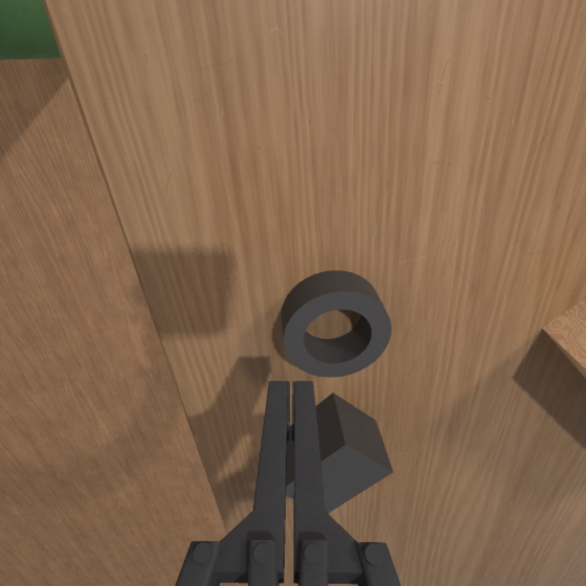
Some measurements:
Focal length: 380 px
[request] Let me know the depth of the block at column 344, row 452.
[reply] Depth: 7.7 inches.
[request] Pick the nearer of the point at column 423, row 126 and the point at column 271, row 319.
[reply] It looks like the point at column 423, row 126 is nearer.
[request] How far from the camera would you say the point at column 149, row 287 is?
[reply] The depth is 6.9 inches.
